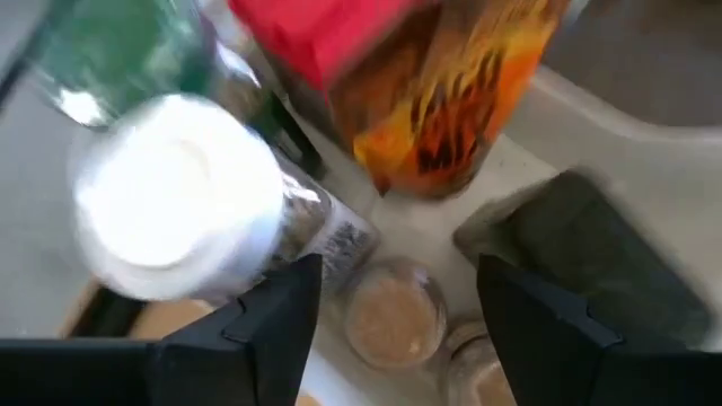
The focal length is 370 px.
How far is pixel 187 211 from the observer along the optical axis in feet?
0.26

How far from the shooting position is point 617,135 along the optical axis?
0.18m

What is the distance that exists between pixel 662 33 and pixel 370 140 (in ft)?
0.62

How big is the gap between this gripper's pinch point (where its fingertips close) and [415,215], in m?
0.08

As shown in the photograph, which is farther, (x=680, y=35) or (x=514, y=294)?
(x=680, y=35)

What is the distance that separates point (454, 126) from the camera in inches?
4.86

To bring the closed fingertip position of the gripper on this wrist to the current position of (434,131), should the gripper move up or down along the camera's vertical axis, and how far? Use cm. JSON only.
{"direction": "up", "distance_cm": 4.4}

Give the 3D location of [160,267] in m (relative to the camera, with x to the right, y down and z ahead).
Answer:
(-0.044, 0.013, 0.079)

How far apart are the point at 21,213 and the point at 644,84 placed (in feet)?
1.19

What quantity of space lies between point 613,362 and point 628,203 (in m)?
0.16

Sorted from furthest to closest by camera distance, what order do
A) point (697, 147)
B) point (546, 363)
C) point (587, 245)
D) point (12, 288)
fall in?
point (12, 288), point (697, 147), point (587, 245), point (546, 363)

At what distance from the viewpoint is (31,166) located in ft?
0.74

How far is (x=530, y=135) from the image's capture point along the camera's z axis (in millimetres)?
188

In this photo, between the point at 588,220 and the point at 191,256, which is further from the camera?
the point at 588,220

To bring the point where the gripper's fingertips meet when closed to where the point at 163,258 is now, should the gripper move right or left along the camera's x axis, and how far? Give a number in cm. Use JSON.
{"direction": "left", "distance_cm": 5.4}

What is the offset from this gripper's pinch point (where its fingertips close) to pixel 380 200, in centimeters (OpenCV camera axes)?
(-0.2, -2.3, 8.2)

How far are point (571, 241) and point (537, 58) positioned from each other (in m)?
0.06

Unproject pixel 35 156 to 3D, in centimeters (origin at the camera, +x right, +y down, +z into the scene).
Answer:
(-20.6, -3.2, 22.6)

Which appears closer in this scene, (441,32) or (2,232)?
(441,32)

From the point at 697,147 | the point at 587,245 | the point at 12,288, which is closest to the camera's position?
the point at 587,245

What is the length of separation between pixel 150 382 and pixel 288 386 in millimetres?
47

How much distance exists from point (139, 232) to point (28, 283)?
199 millimetres

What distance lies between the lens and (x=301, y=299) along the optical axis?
0.281 ft

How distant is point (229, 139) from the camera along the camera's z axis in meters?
0.08

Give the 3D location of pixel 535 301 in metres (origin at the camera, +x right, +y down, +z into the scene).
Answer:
(0.035, 0.020, 0.075)

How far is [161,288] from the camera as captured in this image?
0.258 ft

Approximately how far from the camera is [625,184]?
18.1 centimetres
